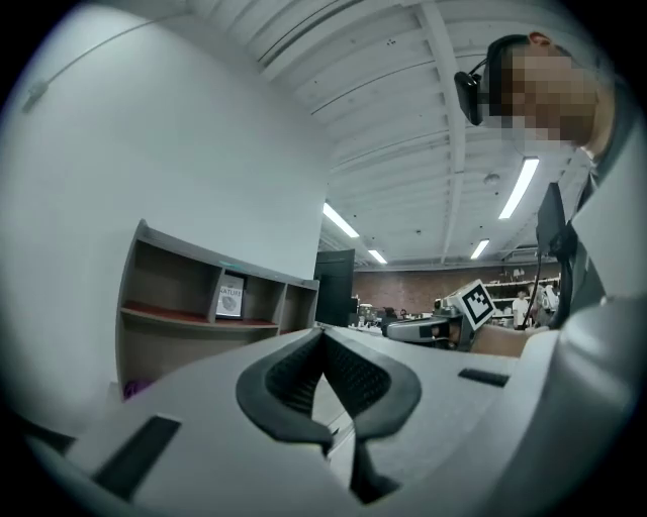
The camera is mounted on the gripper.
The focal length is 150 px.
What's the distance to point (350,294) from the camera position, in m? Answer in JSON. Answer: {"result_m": 1.27}
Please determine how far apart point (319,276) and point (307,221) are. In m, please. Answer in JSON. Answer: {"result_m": 0.61}
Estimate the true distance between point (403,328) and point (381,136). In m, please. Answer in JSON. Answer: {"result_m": 1.95}
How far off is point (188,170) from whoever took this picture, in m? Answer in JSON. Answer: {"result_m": 0.48}
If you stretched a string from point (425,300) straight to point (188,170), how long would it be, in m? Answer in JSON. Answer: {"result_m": 5.69}
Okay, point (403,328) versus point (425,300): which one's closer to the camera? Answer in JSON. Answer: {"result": "point (403,328)"}
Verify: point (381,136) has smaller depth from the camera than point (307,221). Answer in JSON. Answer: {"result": false}
